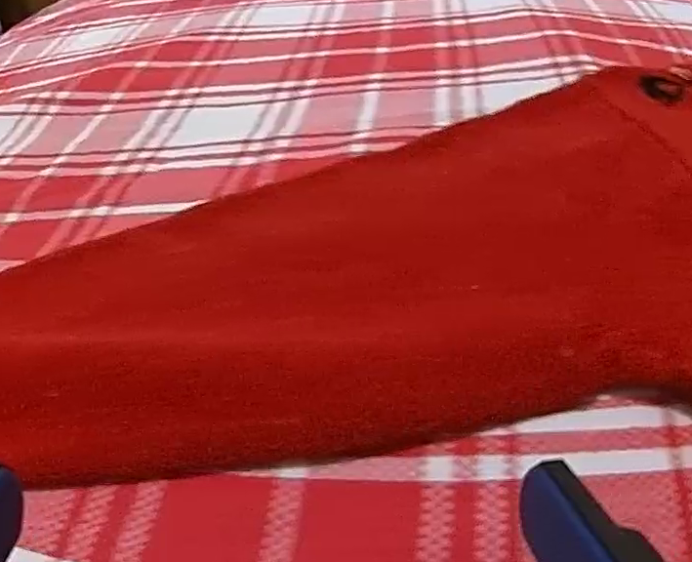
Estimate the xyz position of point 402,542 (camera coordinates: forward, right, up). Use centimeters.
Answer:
(13.5, 1.5, -6.3)

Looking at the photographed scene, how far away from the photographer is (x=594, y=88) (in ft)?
0.908

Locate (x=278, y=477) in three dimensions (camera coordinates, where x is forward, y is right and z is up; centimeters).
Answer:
(15.1, -1.7, -5.2)

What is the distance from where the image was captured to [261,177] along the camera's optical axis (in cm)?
26.4

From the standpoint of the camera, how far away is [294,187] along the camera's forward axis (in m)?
0.242

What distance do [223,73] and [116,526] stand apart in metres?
0.295

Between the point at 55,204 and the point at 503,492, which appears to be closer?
the point at 503,492

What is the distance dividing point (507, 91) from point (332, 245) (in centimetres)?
15.5

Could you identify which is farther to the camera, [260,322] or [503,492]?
[260,322]

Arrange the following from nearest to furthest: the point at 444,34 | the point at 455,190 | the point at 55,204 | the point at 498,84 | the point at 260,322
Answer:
the point at 260,322 < the point at 455,190 < the point at 55,204 < the point at 498,84 < the point at 444,34

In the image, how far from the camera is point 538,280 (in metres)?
0.186

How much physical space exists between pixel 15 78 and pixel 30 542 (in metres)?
0.400

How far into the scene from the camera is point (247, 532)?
0.459 feet

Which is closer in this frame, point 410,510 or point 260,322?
point 410,510

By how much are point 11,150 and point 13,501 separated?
0.283 meters

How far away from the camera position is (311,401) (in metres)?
0.160

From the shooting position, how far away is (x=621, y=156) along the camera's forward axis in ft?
0.770

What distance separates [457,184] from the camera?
234 millimetres

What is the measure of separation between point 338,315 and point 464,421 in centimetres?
5.2

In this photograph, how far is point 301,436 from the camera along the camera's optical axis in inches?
6.13

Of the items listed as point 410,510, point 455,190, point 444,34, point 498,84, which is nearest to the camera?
point 410,510

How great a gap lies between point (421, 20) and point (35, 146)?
27.2 cm

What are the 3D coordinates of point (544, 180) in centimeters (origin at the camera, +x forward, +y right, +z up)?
(23.0, 8.0, 4.0)
